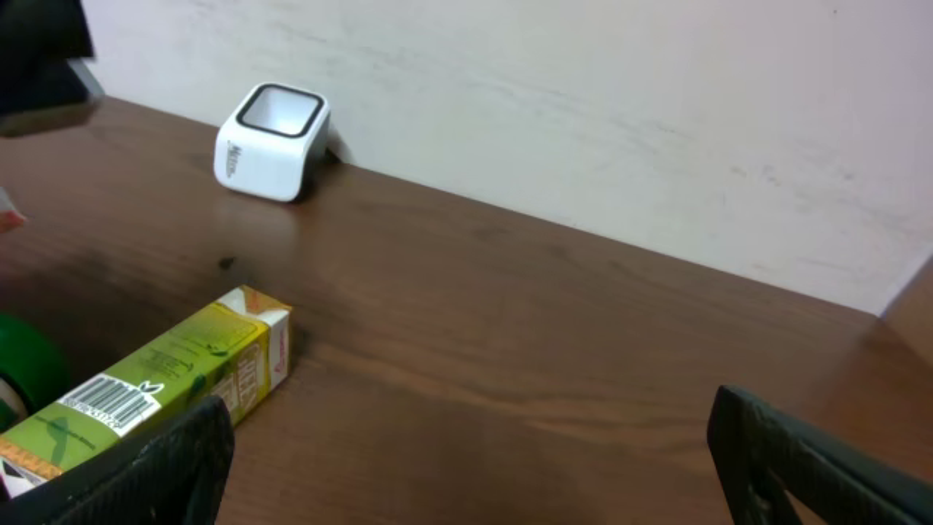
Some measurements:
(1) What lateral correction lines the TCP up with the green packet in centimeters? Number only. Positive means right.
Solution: -11.9
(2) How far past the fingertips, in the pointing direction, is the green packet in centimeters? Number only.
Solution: 11.6
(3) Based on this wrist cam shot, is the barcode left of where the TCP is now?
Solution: yes
